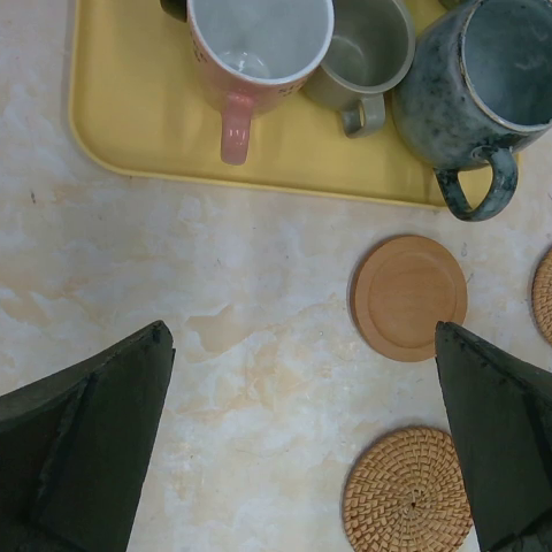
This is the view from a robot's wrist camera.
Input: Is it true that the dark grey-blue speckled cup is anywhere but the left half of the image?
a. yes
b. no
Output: a. yes
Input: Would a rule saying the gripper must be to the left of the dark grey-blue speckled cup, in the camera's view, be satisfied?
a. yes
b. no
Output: a. yes
